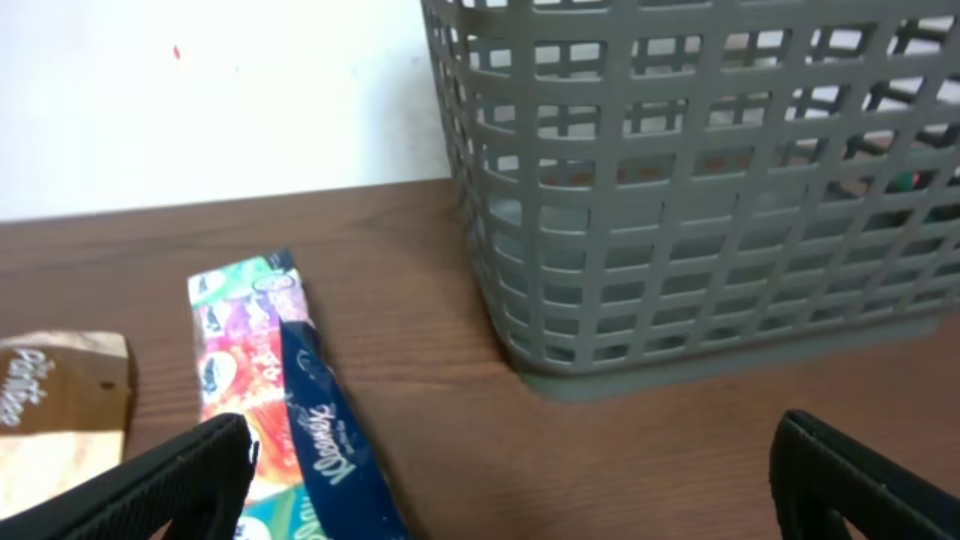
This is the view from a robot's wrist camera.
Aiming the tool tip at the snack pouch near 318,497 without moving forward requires 67mm left and 99mm down.
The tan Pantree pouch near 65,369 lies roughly 339mm from the fingertips.
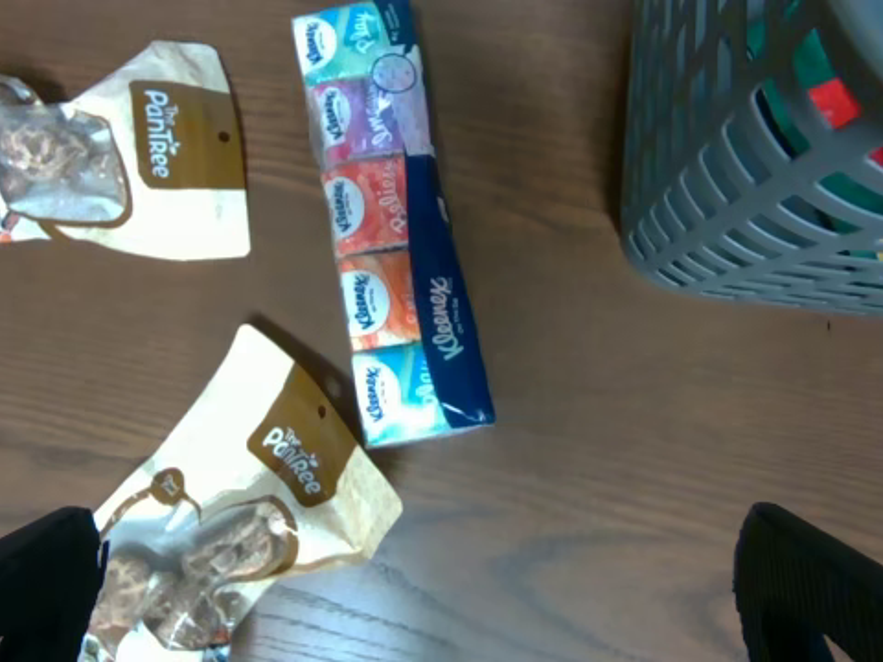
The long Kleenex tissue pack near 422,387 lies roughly 229mm from the fingertips.
